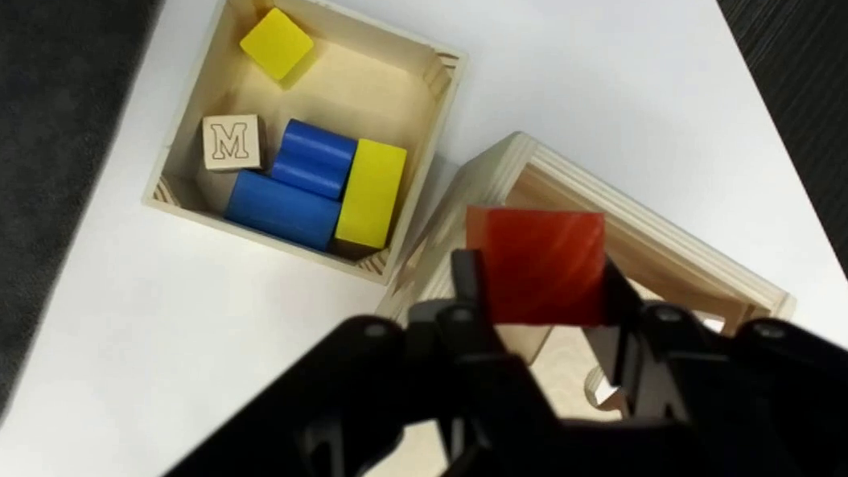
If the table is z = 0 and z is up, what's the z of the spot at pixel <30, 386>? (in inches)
It's 0.0 inches up.
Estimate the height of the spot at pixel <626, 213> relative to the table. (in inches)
Its height is 5.5 inches.
